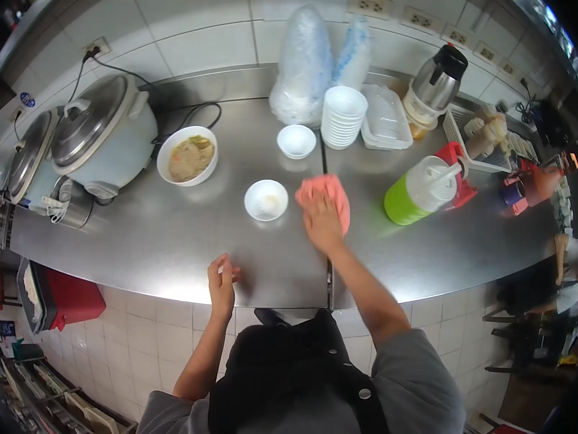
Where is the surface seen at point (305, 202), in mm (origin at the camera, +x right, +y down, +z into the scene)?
(42, -39, 577)

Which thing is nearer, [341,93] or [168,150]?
[341,93]

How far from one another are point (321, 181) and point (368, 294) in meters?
0.33

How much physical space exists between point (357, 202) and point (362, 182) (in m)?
0.07

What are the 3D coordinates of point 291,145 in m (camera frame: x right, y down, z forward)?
(0.009, -0.197, 0.597)

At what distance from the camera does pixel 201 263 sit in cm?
55.7

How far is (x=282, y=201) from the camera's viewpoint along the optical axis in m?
0.56

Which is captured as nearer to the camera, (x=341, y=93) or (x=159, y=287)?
(x=341, y=93)

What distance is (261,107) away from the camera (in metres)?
0.71

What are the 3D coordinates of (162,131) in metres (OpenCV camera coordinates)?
(-0.424, -0.289, 0.625)

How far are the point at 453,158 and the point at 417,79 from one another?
0.898 ft

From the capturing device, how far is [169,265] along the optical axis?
555 mm

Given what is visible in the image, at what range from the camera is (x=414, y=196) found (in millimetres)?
436

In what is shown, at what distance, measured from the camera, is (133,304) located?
1.33 meters

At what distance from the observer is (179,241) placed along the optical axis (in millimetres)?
577

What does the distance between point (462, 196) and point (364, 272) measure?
48.5cm

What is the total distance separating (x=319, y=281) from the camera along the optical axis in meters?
0.55

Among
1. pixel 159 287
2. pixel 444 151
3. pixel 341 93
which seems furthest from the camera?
pixel 444 151

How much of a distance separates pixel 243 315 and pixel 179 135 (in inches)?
46.71

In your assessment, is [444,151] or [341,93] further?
[444,151]

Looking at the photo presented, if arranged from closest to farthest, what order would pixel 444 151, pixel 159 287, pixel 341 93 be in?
pixel 341 93 → pixel 159 287 → pixel 444 151

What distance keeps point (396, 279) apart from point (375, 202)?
235mm

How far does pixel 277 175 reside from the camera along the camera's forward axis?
659 mm
